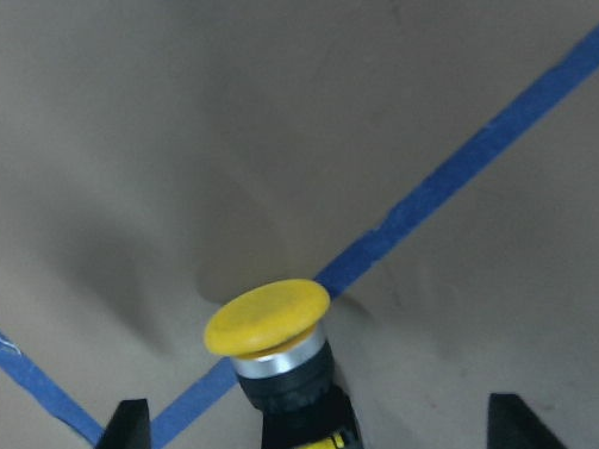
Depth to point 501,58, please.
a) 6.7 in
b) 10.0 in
a

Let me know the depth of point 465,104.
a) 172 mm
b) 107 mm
a

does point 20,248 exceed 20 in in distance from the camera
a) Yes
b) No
b

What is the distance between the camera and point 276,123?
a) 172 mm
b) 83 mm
a

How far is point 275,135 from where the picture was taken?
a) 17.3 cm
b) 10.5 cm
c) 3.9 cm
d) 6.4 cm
a

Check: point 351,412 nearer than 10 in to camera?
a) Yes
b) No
a

